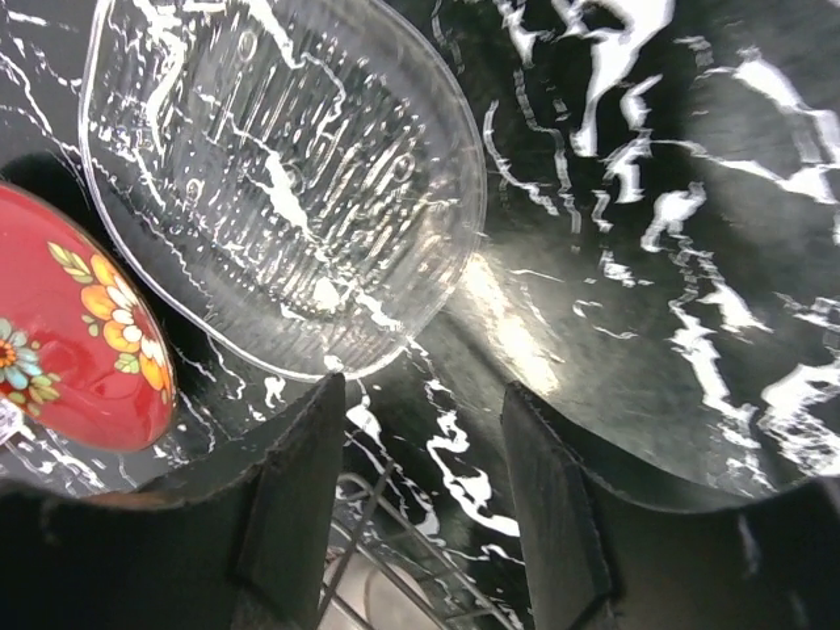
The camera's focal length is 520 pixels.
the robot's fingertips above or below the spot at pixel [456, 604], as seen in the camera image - above
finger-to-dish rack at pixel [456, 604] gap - 0.21m
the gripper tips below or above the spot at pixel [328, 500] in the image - above
